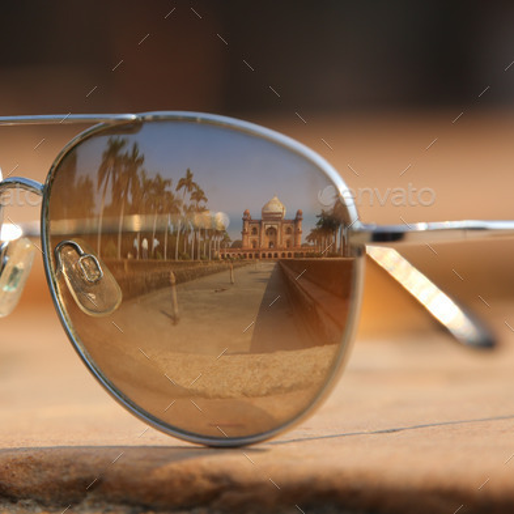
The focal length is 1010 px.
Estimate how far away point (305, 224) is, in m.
0.15
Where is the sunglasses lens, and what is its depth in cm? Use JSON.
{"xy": [205, 274], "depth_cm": 15.9}
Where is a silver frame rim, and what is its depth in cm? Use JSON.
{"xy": [355, 289], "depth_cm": 15.0}
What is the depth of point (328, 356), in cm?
15.2
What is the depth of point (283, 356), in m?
0.15
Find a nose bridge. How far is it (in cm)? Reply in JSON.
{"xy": [17, 186], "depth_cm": 18.2}
